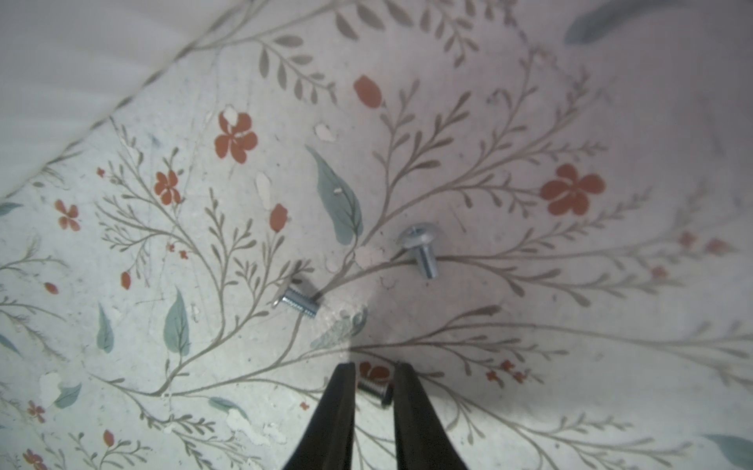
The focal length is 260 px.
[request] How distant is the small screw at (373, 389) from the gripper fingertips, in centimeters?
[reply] 1.2
